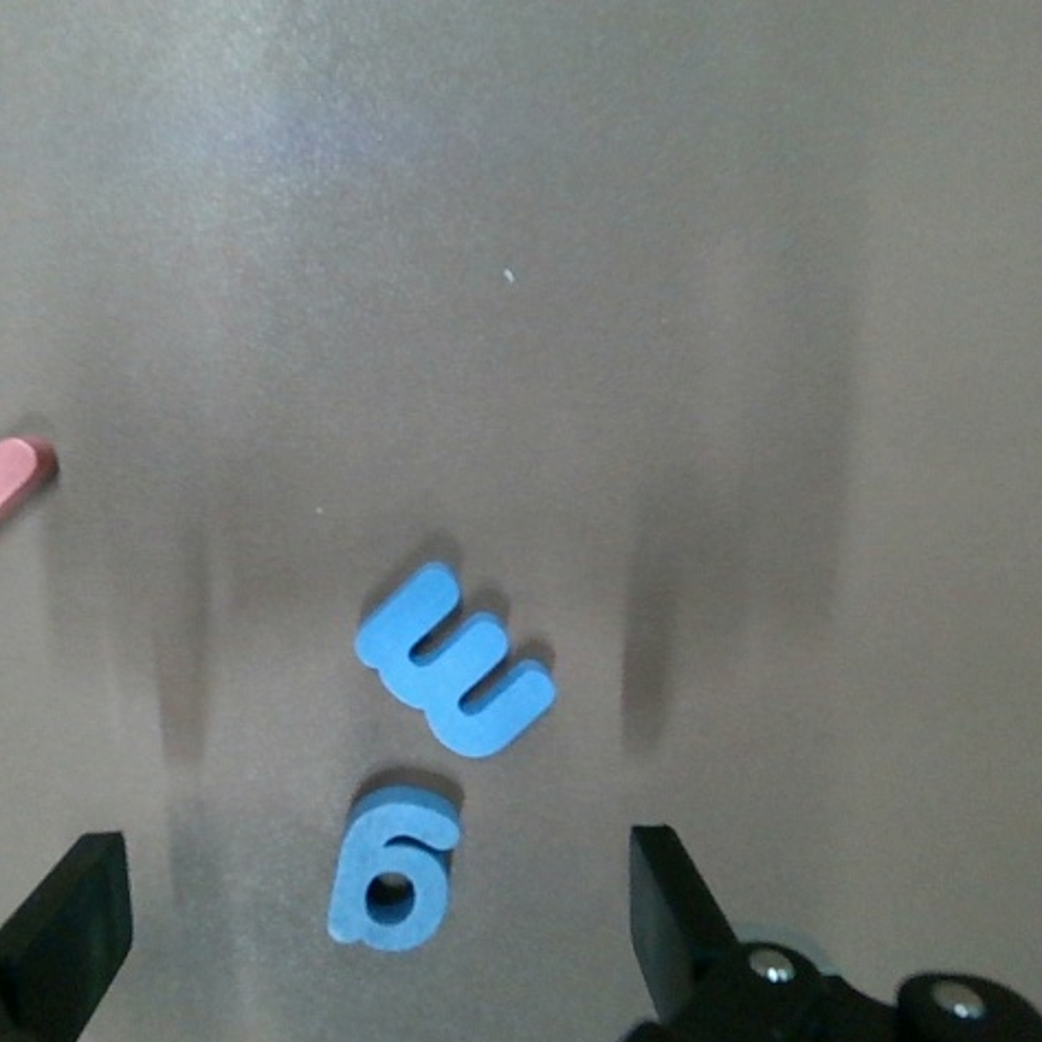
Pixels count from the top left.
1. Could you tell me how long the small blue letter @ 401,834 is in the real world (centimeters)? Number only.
3.3
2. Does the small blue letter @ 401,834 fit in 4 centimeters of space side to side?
yep
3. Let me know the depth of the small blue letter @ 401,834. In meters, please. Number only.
0.173
